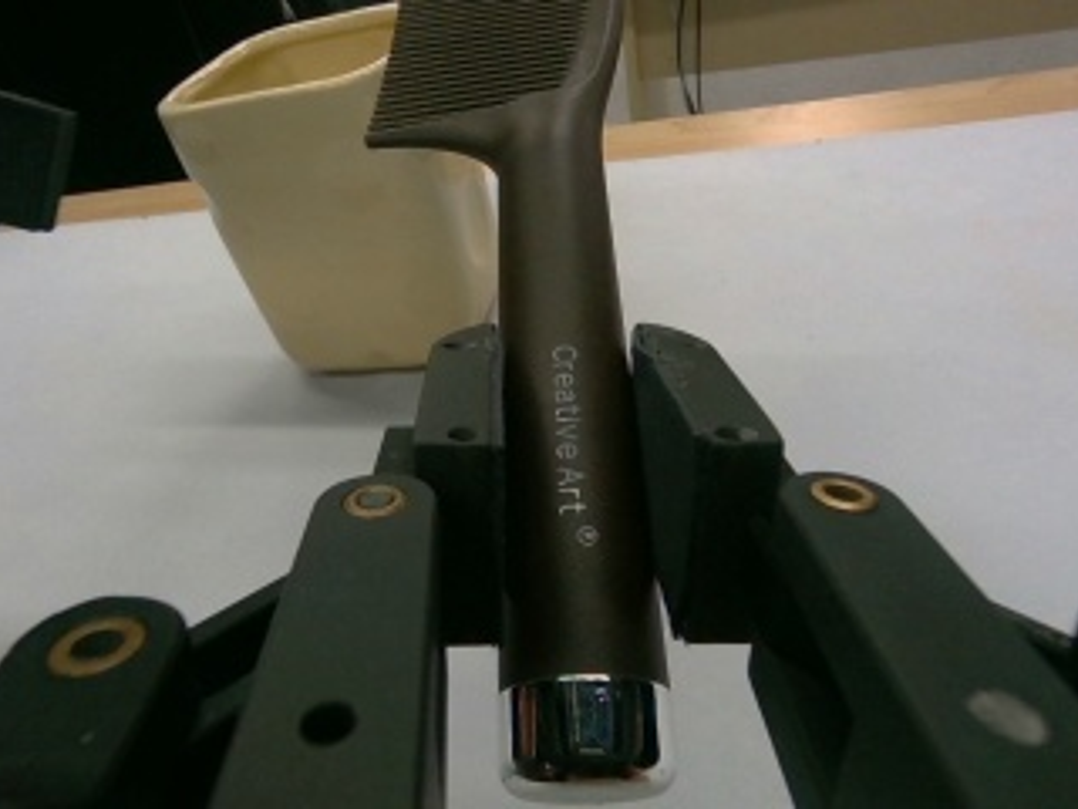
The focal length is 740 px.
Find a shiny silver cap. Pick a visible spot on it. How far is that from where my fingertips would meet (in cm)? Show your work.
Where the fingertips would meet: pixel (572, 446), depth ≈ 11.2 cm
Shiny silver cap: pixel (587, 736), depth ≈ 7.0 cm
Ahead = object depth - fingertip depth = 7.0 - 11.2 = -4.2 cm
Right of the fingertips ≈ -0.2 cm
Down from the fingertips ≈ 2.5 cm
Total distance = sqrt(ahead^2 + right^2 + down^2) = sqrt((-4.2)^2 + (-0.2)^2 + 2.5^2) = 4.9 cm
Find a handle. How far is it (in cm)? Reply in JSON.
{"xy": [581, 456], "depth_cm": 8.3}
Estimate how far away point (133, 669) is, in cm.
5.4
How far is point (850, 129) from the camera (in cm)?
40.7
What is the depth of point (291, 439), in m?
0.266
